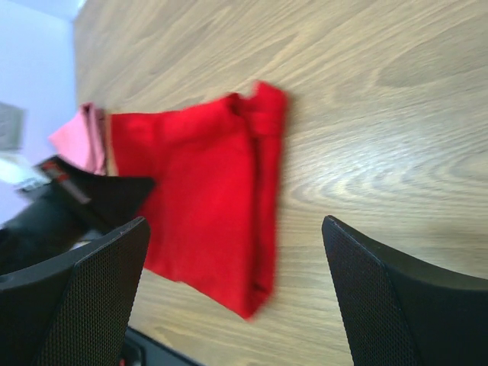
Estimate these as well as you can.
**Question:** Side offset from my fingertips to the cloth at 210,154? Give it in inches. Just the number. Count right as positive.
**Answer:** -1.2

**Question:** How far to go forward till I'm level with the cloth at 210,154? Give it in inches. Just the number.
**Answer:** 5.8

